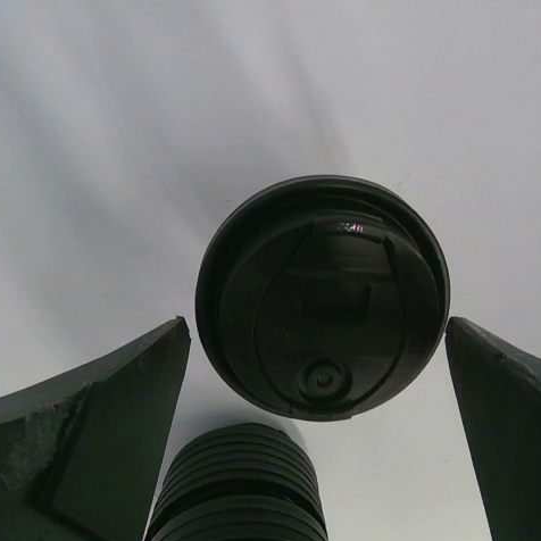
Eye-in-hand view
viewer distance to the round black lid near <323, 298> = 137 millimeters
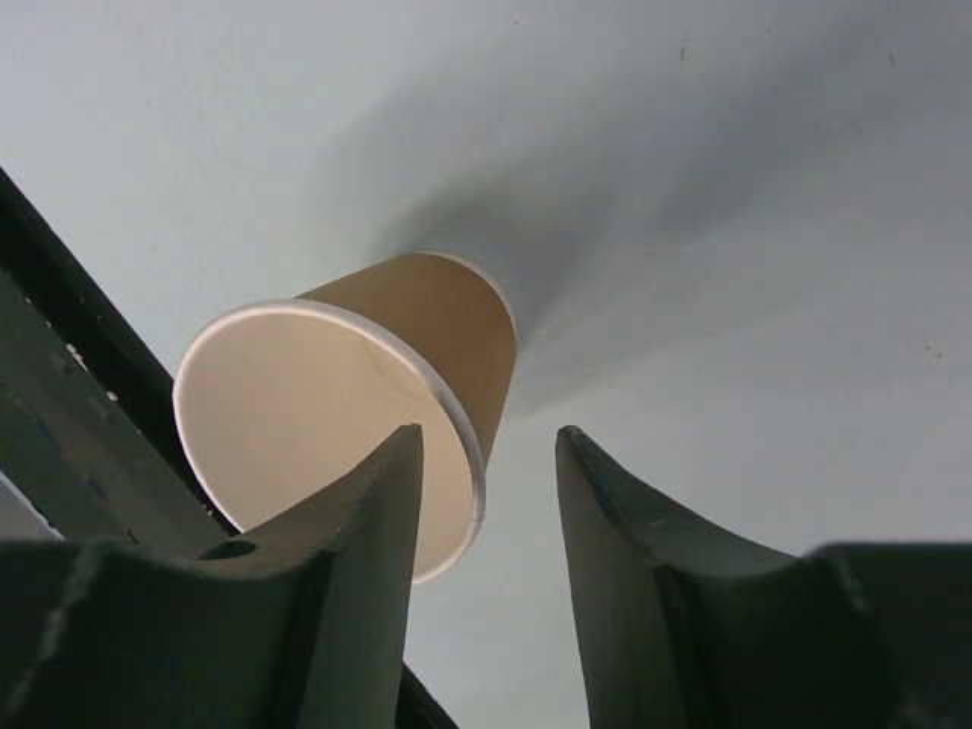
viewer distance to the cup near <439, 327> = 154 millimeters
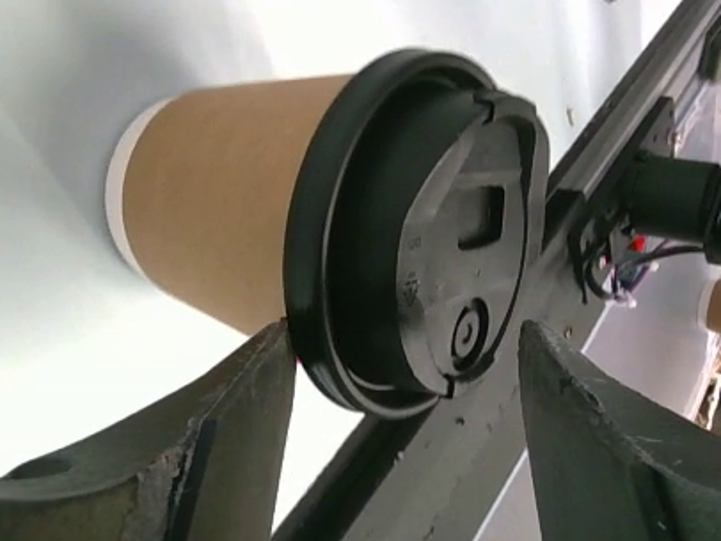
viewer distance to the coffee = 161 millimeters
